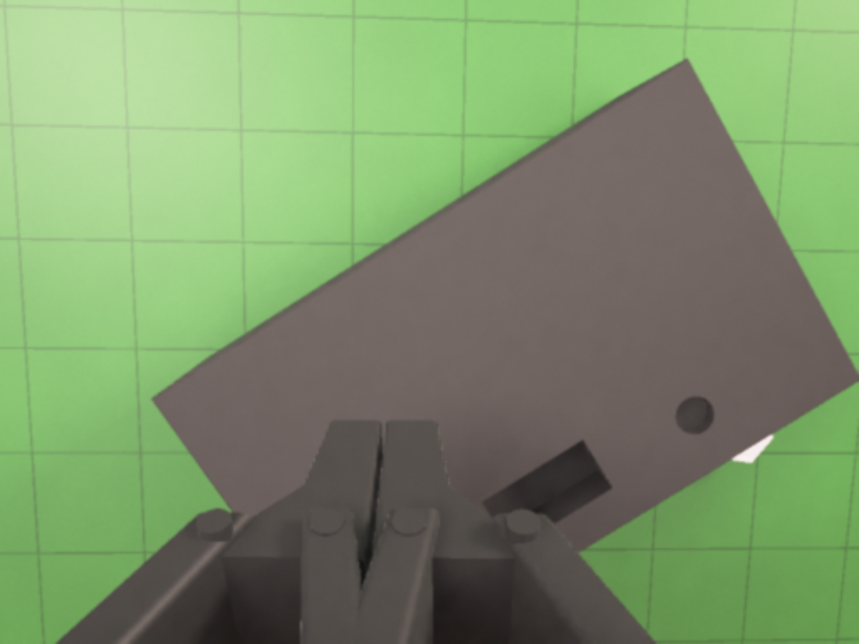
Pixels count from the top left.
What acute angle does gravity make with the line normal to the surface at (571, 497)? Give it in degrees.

89

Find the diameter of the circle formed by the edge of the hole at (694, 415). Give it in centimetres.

0.9

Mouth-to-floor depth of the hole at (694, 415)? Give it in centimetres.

0.4

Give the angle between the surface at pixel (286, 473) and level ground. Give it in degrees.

0

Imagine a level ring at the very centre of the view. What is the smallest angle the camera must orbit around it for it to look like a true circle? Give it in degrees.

8

